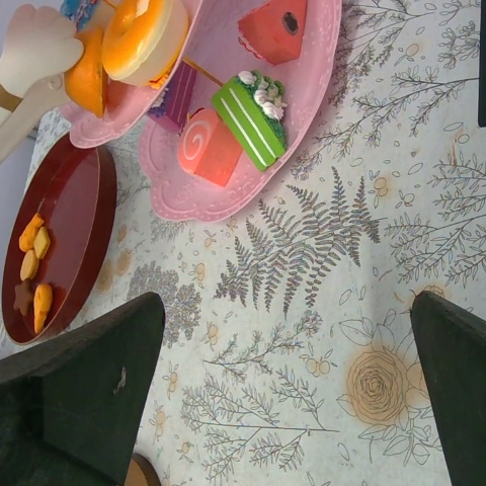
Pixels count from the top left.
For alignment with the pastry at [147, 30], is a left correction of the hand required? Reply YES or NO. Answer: YES
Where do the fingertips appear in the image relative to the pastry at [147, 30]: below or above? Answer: below
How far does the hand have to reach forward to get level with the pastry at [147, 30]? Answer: 182 mm
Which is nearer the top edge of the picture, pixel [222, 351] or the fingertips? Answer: the fingertips
